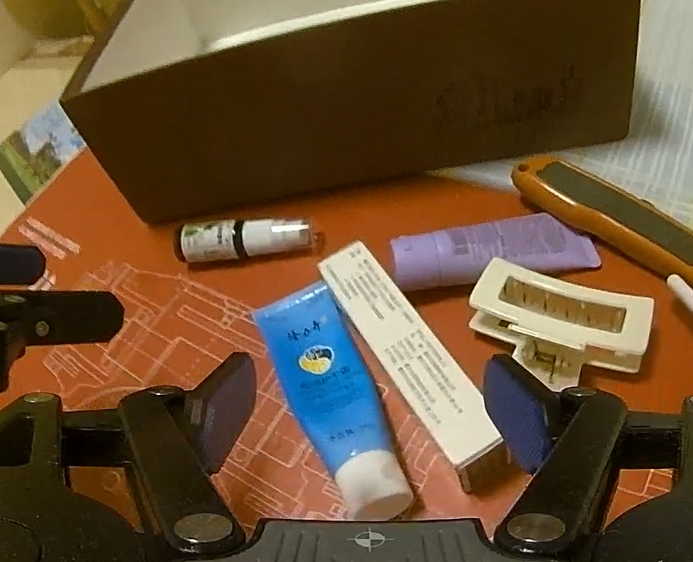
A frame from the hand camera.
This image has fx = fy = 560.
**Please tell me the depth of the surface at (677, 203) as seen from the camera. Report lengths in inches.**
11.3

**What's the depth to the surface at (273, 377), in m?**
0.295

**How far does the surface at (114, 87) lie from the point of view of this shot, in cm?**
29.0

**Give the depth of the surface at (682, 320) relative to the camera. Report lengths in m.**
0.250

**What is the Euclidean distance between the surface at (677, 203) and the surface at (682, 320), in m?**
0.078

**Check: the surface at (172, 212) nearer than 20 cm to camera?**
no

